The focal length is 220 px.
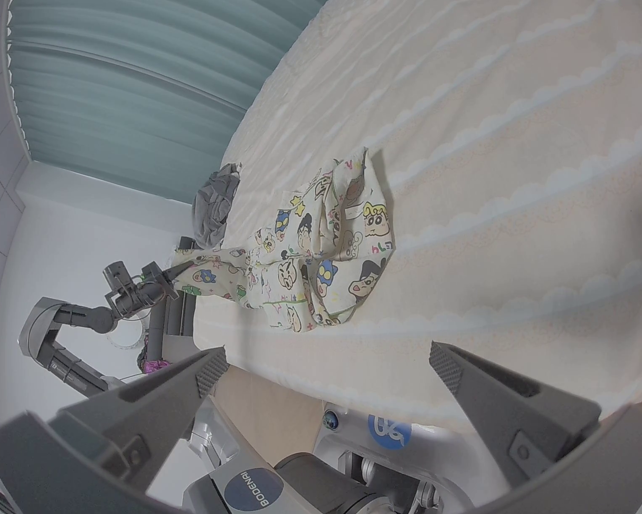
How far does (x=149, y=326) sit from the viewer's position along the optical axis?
2010 millimetres

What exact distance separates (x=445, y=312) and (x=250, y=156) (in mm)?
862

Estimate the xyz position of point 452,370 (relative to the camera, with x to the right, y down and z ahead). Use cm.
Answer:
(5.3, 4.7, 7.5)

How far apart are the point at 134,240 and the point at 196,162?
1.226 metres

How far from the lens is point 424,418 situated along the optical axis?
156 mm

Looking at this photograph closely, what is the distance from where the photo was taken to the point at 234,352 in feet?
1.765

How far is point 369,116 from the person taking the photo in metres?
0.269

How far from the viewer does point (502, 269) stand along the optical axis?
0.426 feet

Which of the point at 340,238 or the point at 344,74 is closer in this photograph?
the point at 340,238

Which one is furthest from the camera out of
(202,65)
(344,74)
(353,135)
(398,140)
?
(202,65)

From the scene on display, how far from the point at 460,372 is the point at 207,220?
0.973 metres

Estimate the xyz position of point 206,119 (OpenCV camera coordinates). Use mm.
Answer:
(-954, -1120, 1450)

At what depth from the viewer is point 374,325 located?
0.216 metres

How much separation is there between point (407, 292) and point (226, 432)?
371mm

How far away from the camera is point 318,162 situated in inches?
13.91

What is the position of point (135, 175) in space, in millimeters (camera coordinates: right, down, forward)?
(-2137, -892, 1903)

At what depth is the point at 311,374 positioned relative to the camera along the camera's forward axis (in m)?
0.283

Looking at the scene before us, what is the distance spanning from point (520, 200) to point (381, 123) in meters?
0.198

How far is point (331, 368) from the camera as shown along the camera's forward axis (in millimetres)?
255

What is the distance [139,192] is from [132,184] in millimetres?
142

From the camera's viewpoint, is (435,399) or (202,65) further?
(202,65)

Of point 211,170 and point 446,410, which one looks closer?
point 446,410

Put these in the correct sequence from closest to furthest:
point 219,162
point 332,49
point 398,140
point 398,140
point 332,49
point 219,162
